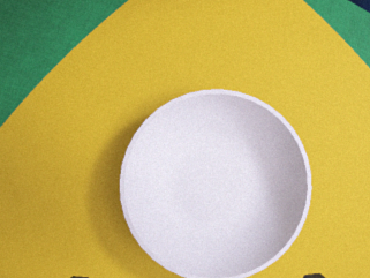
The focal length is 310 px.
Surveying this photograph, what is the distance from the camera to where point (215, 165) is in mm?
224

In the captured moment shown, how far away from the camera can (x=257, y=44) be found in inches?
9.46

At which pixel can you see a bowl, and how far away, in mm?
[215,186], 222 mm

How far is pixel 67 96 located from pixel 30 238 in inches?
4.71

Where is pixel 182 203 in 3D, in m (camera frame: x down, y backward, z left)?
(0.047, -0.220, 0.002)

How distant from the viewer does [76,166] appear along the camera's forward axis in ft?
0.745

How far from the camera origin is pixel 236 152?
22.5 cm

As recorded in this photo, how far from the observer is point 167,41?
9.45 inches

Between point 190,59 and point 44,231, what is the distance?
0.181 metres

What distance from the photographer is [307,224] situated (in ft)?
0.730

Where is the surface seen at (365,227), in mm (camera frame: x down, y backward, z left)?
(74, -222, -154)

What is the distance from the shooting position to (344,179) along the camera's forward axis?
0.227 m

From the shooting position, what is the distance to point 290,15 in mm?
244
